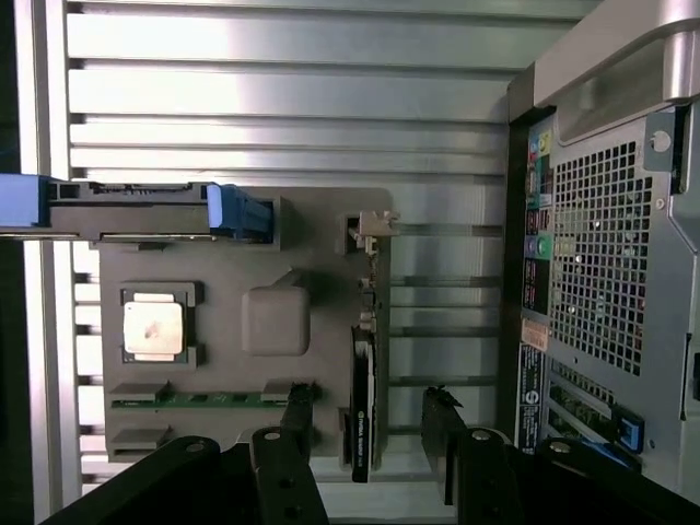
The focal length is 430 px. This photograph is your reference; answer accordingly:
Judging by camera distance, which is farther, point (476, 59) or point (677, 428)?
point (476, 59)

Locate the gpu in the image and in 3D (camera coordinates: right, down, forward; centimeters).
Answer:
[361,406], at (0.7, 8.3, 25.7)

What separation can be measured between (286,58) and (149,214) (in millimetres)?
202

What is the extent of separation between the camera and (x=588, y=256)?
0.239m

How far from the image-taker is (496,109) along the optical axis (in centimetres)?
32.6

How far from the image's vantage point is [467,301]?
1.105 feet

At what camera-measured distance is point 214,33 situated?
1.037ft

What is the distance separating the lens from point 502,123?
0.327 metres

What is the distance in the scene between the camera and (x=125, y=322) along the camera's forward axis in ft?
1.005

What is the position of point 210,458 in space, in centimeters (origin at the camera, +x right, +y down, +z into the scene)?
(-3.0, 4.2, 9.4)

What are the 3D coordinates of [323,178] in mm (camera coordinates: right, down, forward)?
(-20, -67, 327)

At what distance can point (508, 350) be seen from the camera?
32.5 centimetres

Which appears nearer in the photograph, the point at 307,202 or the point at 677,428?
the point at 677,428

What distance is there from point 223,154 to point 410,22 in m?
0.172

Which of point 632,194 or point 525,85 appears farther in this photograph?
point 525,85

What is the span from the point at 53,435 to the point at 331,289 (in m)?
0.246

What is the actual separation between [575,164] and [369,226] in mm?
142

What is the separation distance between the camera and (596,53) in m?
0.208
